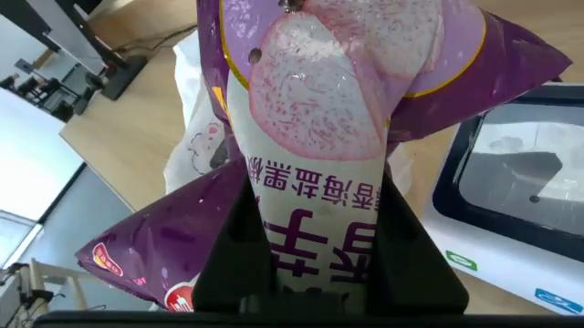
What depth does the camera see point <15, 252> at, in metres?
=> 2.795 m
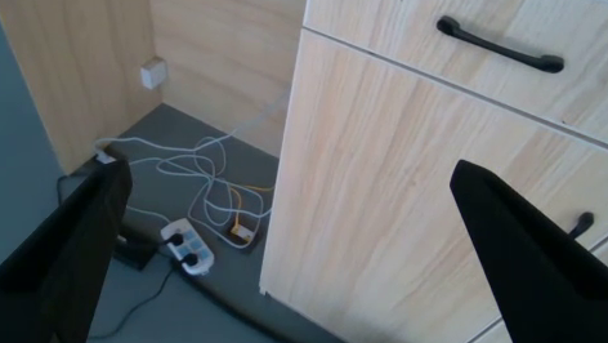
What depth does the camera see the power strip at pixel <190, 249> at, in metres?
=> 1.100 m
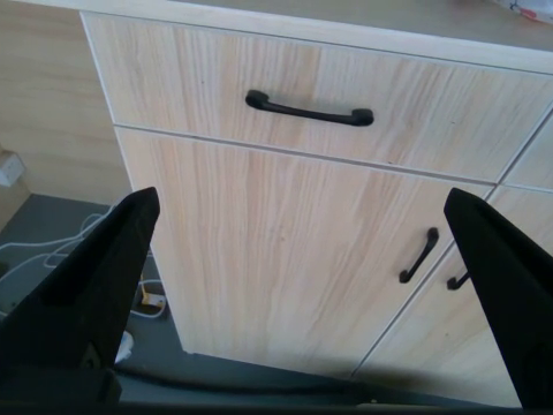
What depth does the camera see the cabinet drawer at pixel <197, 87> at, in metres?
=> 0.385 m
